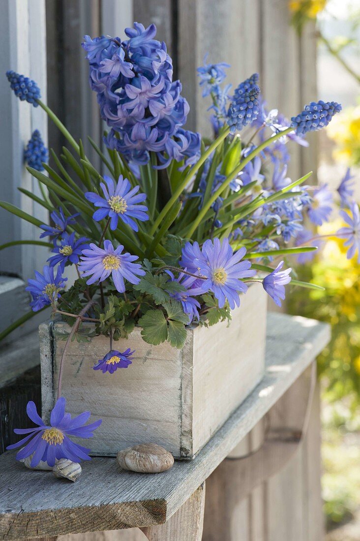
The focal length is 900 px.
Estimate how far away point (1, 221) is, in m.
0.838
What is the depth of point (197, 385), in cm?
68.0
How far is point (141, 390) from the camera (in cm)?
67.7
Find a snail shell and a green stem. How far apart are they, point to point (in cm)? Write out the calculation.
Snail shell: at (145, 459), depth ≈ 64.5 cm
Green stem: at (231, 177), depth ≈ 70.1 cm
Difference in the image plane ≈ 21.8 cm
Depth difference = 70.1 - 64.5 = 5.6 cm
Straight-line distance = √(difference in the image plane² + depth difference²) = √(21.8² + 5.6²) = 22.5 cm
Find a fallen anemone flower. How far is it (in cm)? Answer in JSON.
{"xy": [54, 436], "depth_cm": 62.7}
